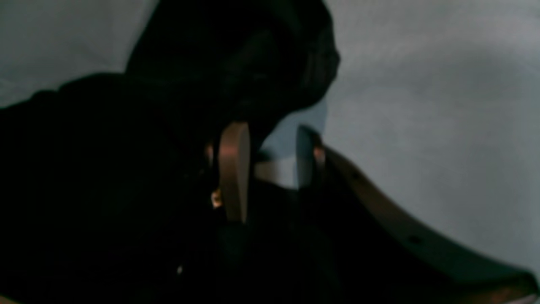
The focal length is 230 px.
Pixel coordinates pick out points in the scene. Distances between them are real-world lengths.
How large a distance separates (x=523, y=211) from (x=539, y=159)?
30mm

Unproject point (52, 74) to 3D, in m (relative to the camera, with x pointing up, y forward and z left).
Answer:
(0.047, 0.138, 0.132)

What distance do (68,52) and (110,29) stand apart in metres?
0.03

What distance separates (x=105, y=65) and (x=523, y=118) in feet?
0.79

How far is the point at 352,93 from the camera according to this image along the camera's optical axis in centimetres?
13.1

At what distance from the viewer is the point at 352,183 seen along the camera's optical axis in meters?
0.07

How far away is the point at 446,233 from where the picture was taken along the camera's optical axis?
12.5cm

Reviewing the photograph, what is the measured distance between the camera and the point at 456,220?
125 mm

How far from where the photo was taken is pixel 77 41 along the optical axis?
0.14 meters

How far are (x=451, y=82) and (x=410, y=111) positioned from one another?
2.9 centimetres

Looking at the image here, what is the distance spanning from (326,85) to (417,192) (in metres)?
0.08

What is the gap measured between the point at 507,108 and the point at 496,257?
8.2 cm

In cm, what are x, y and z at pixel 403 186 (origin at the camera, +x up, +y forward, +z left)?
(-1.9, 12.7, -7.3)

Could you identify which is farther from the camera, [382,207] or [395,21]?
[395,21]

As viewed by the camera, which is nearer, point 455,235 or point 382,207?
point 382,207

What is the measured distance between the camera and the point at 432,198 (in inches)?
4.97

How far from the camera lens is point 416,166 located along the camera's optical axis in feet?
0.42

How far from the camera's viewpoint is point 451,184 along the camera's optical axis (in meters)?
0.13

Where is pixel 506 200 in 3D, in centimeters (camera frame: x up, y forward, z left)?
(-2.7, 12.5, -13.0)

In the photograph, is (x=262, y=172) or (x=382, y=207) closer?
(x=382, y=207)

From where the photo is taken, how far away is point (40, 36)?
0.14m
